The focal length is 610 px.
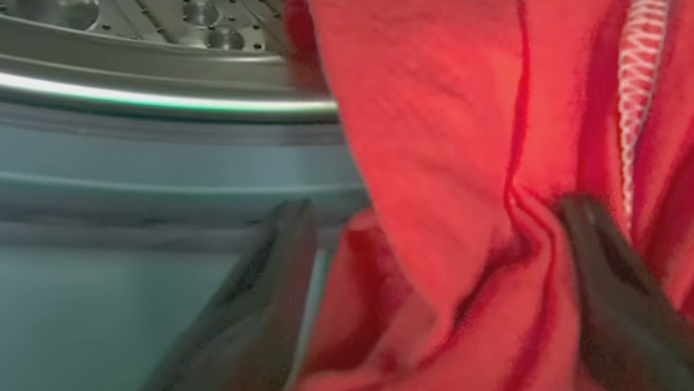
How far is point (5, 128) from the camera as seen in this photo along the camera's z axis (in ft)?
0.397

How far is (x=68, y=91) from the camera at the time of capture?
0.126 metres

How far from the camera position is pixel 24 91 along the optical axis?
0.123 meters

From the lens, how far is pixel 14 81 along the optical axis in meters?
0.123
